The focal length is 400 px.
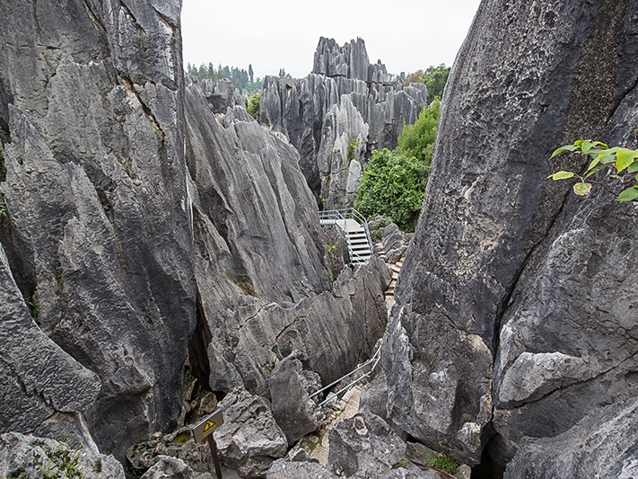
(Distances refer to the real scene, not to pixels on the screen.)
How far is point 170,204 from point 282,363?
130 inches

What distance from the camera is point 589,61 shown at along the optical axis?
320 cm

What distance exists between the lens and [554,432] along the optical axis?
3673 mm

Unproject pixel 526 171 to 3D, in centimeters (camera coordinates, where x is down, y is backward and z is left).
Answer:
(-62, -359, -189)

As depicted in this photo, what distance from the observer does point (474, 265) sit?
163 inches

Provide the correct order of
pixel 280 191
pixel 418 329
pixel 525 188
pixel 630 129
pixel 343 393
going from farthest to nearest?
pixel 280 191 → pixel 343 393 → pixel 418 329 → pixel 525 188 → pixel 630 129

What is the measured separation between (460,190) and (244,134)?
889 centimetres

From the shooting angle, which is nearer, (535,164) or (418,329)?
(535,164)

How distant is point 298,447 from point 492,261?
4.41m

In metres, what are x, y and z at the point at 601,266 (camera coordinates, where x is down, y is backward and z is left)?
(0.22, -3.21, -2.31)

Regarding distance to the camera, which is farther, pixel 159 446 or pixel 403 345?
pixel 159 446

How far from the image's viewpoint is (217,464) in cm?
533

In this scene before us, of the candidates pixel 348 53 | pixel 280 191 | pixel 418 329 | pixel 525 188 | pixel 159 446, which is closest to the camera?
pixel 525 188

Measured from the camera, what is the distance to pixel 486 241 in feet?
13.1

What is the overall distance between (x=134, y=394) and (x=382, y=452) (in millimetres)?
3866

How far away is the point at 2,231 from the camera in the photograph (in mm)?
5364

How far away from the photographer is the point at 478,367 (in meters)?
4.28

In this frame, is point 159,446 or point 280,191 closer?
point 159,446

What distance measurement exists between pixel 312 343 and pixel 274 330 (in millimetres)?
926

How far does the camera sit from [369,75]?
4206 centimetres

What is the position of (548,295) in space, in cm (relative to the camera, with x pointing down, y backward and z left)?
(50, -357, -208)

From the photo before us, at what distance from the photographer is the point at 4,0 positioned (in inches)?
231

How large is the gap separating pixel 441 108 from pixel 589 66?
1613 mm
